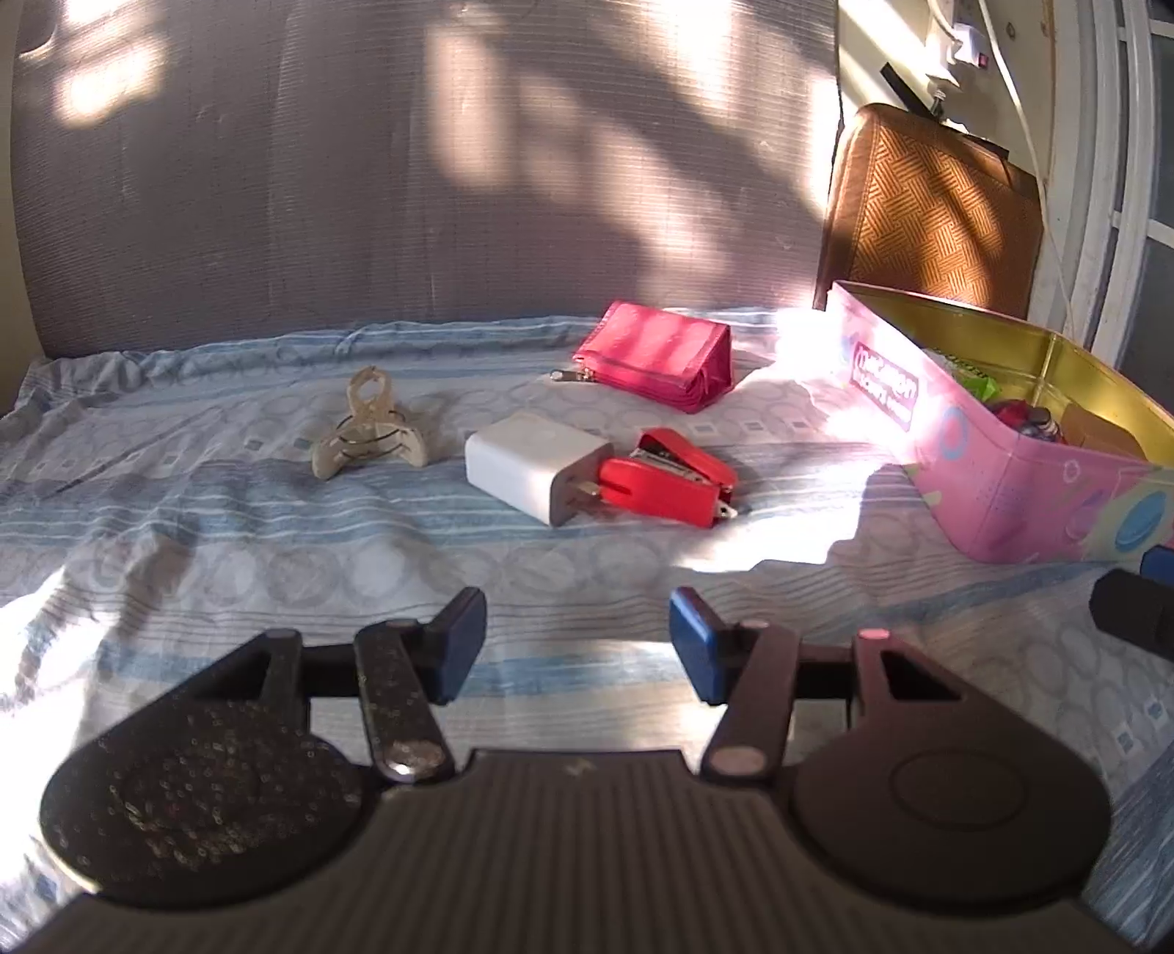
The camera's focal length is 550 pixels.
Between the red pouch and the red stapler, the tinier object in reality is the red stapler.
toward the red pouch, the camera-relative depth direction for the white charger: farther
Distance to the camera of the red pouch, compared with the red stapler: farther.
